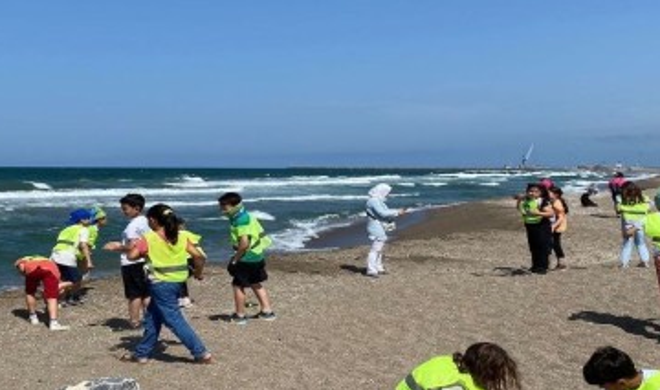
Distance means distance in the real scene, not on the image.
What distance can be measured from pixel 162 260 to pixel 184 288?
5.70 feet

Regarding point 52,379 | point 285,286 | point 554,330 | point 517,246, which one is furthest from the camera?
point 517,246

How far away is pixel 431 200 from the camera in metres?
53.5

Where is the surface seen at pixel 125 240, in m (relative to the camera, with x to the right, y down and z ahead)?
(-2.63, 0.60, 10.95)

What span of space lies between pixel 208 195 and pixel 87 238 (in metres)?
47.4

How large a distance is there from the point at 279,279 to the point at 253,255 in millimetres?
5059

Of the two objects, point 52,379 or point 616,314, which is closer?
point 52,379

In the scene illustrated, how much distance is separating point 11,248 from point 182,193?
130 feet

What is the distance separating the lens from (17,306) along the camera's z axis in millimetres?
13466

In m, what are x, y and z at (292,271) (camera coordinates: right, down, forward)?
(-0.78, 1.56, 17.64)

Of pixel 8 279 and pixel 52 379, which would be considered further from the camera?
pixel 8 279

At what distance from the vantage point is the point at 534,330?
10.9m

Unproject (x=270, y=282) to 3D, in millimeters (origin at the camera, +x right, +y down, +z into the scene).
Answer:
(-1085, 1580, 15566)

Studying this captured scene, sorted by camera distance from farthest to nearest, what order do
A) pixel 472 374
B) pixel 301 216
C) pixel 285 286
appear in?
pixel 301 216 > pixel 285 286 > pixel 472 374

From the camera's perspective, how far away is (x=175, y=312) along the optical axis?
346 inches

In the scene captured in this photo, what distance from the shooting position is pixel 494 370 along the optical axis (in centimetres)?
665

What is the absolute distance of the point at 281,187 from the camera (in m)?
76.7

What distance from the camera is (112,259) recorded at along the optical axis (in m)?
20.2

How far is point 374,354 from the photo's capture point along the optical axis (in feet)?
31.9

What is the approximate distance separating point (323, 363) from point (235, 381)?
47.2 inches

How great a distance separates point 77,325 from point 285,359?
3.86m

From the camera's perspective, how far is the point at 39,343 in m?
10.3

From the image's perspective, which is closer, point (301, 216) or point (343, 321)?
point (343, 321)
